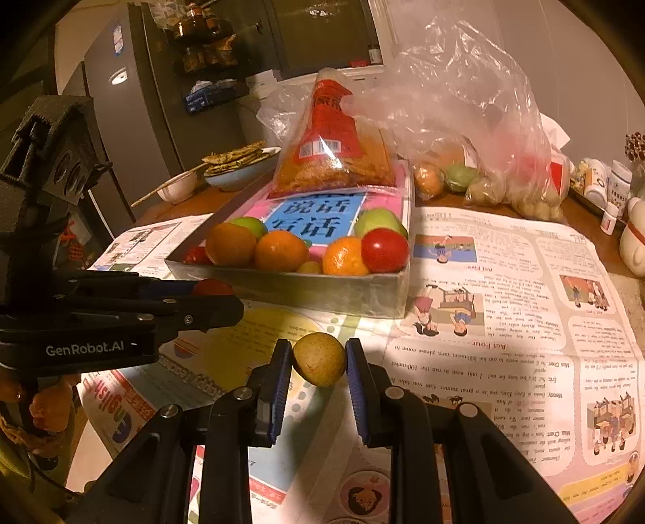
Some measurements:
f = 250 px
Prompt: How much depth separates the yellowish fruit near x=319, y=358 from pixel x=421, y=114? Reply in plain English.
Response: 132 mm behind.

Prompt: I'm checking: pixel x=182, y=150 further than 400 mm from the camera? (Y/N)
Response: Y

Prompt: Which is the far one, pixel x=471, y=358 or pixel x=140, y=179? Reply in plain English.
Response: Looks like pixel x=140, y=179.

